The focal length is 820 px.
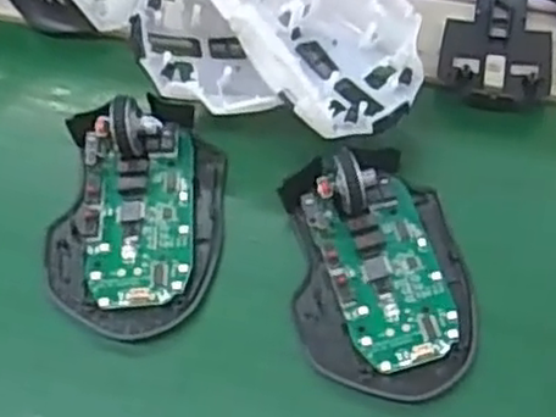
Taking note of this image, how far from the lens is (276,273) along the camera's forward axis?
1.175 feet

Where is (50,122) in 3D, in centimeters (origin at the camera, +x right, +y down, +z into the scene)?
(-10.7, -3.9, 42.0)

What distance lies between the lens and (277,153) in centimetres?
39.4

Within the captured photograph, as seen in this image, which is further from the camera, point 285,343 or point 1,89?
point 1,89

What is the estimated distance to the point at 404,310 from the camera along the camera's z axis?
1.097 ft

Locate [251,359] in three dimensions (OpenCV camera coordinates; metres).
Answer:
(-0.011, 0.062, 0.338)

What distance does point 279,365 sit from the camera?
334 millimetres

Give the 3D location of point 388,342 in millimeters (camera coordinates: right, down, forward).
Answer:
(45, 54, 328)

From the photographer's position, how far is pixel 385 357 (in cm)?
32.5

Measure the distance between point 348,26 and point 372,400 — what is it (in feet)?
0.561

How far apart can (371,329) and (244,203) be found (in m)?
0.088

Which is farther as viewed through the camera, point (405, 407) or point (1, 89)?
point (1, 89)

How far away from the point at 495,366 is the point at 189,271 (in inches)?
5.33

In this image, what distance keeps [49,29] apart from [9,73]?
5.8 centimetres

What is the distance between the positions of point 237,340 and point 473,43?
0.187m

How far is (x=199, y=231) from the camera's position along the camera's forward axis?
1.221ft

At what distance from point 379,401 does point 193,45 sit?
191mm

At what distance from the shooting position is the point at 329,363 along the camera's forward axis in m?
0.332

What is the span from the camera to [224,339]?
1.130 feet

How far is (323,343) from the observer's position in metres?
0.336
